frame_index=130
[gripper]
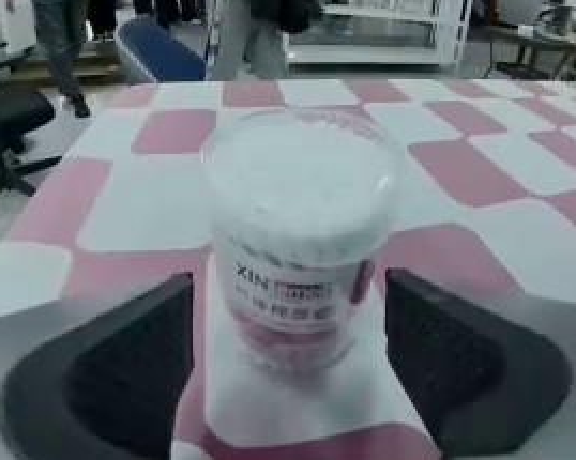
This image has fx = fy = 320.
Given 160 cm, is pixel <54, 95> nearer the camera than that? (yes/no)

No

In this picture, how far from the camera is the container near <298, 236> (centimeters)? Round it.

8 cm.

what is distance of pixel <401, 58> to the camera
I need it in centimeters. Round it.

That's 293 cm.

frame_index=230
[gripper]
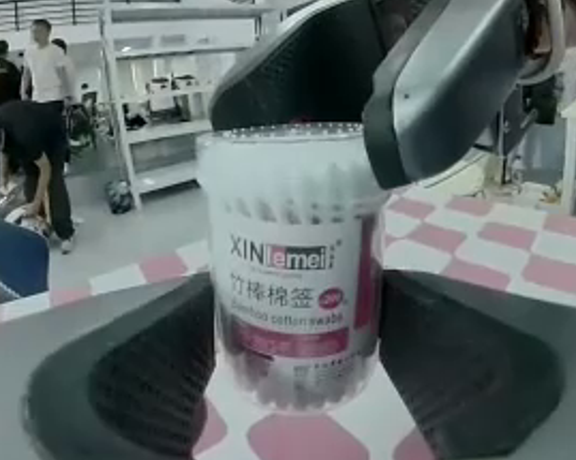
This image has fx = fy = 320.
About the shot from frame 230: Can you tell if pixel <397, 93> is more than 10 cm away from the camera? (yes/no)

No

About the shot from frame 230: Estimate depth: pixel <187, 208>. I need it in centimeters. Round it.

Its depth is about 294 cm.

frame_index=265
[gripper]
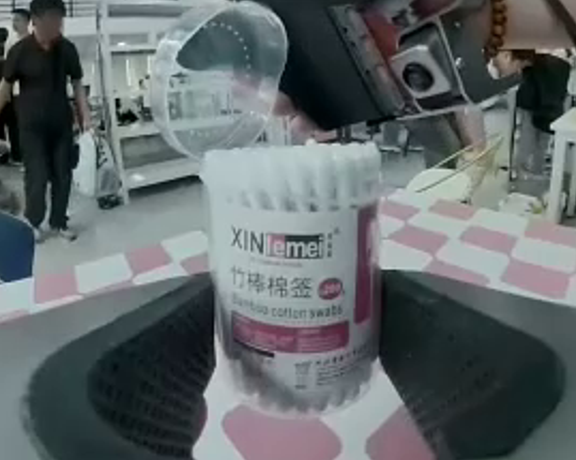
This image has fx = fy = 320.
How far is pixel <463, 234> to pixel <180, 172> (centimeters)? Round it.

It's about 315 cm.

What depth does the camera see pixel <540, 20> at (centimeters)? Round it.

Looks like 16 cm.

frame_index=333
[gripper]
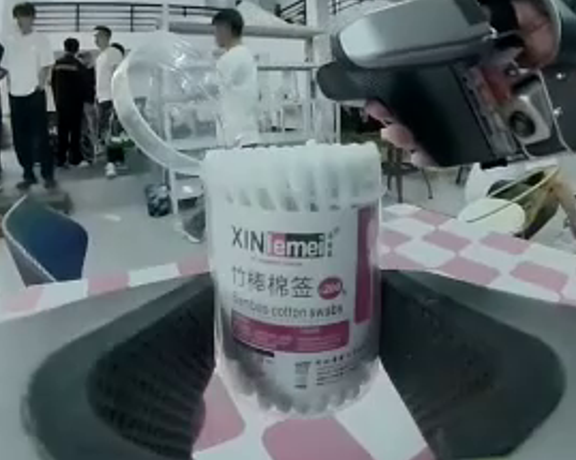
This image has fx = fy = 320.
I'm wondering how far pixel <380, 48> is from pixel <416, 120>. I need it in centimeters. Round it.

~8 cm

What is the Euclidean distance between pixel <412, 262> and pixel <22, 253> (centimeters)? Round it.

It's about 79 cm.

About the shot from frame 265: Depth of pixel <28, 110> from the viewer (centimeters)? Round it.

Approximately 184 cm.

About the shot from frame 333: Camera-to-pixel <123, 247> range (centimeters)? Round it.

I'd say 248 cm.

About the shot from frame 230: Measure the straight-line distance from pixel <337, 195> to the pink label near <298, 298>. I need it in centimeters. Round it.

Best guess: 3 cm.

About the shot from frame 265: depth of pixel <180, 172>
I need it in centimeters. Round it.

The depth is 326 cm.

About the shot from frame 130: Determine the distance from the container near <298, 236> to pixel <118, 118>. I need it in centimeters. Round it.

approx 27 cm

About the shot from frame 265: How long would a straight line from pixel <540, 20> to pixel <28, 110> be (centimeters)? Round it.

It's about 272 cm.

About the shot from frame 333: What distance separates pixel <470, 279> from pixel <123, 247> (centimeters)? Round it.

They're about 255 cm apart.

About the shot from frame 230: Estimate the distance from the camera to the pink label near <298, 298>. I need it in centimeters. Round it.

8 cm, roughly.

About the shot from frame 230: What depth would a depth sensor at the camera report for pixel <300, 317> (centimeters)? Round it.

About 8 cm.

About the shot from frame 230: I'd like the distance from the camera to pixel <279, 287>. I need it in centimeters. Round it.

It's 8 cm away.

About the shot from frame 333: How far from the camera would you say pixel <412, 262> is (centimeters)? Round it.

Roughly 54 cm from the viewpoint.

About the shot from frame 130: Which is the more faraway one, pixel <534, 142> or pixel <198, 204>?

Looks like pixel <534, 142>.

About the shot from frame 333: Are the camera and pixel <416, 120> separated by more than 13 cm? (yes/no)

Yes

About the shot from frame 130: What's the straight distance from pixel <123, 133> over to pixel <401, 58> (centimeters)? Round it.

344 cm

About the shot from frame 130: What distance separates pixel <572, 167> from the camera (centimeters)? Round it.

I'd estimate 22 cm.

